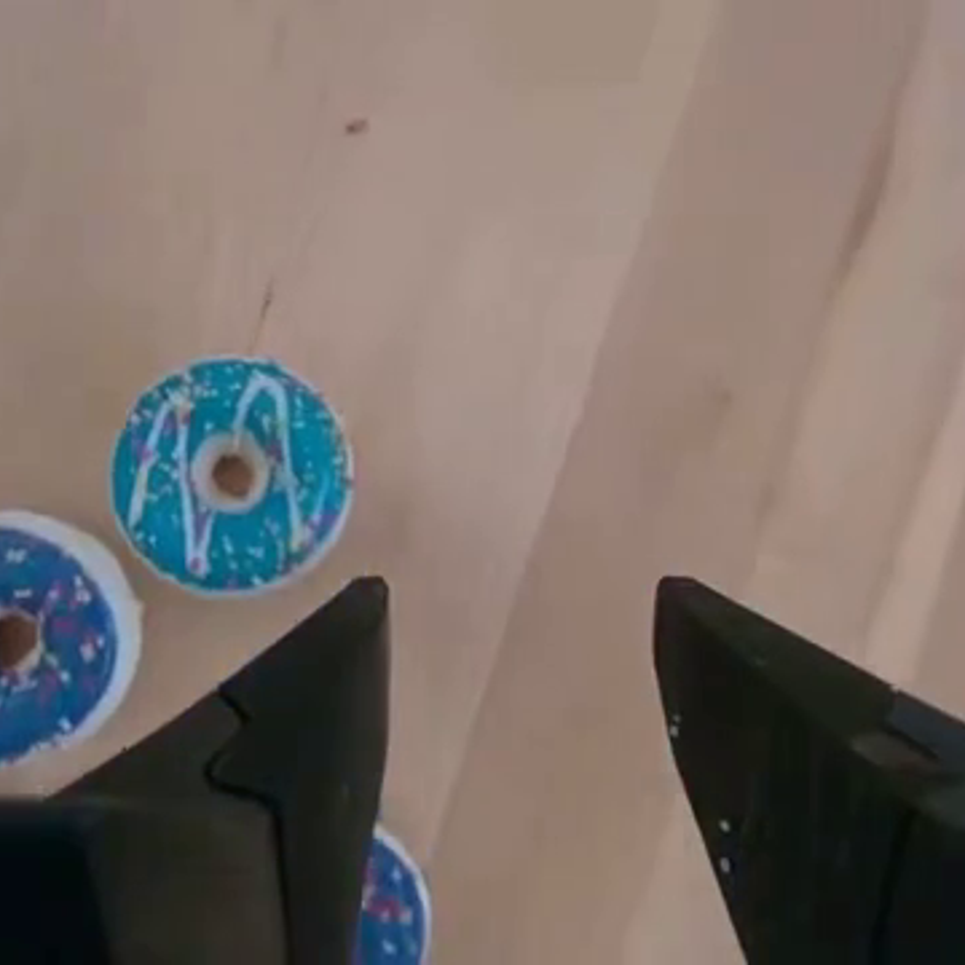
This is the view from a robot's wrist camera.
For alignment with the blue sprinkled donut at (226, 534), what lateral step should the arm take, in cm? Best guess: 5.0 cm left.
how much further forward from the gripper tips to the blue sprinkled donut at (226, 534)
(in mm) Approx. 64 mm.
